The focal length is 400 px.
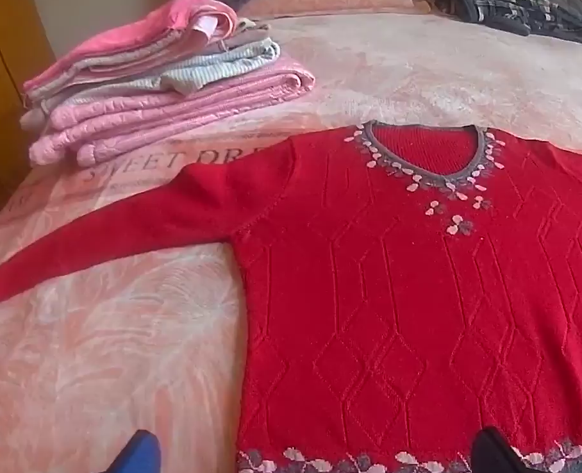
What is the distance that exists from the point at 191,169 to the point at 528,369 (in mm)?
434

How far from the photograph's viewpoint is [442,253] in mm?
347

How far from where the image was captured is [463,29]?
0.983 m

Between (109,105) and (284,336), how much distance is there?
0.488 m

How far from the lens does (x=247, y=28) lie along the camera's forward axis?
605 mm

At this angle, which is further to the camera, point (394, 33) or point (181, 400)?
point (394, 33)

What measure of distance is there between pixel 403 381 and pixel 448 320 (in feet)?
0.222

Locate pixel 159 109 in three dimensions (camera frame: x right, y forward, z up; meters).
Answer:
(-0.211, 0.593, 0.212)

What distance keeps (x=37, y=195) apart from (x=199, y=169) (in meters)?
0.375

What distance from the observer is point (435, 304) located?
30.9cm

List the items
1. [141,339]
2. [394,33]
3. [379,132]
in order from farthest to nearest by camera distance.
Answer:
[394,33] → [379,132] → [141,339]

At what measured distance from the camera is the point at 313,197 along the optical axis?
1.432ft

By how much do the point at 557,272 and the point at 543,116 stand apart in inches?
15.41

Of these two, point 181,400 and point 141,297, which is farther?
point 141,297

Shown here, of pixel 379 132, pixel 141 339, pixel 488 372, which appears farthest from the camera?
pixel 379 132

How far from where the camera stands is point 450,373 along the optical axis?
0.264 metres

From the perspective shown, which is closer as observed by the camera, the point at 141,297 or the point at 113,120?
the point at 141,297

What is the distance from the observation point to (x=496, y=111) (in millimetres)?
571

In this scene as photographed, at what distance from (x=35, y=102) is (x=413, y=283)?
2.311ft

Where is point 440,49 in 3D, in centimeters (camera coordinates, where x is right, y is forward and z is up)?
(34.0, 82.3, 46.5)

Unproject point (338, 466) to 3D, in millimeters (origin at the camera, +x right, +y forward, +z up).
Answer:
(31, 228, -151)

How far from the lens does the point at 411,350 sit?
28.4 centimetres

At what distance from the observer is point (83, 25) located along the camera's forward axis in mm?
1743
